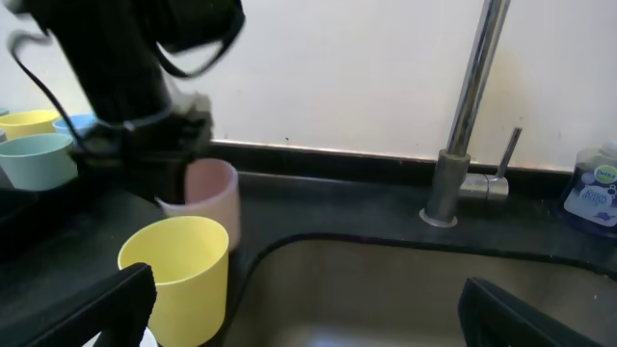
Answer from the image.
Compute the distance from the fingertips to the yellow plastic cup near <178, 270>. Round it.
approx. 20 cm
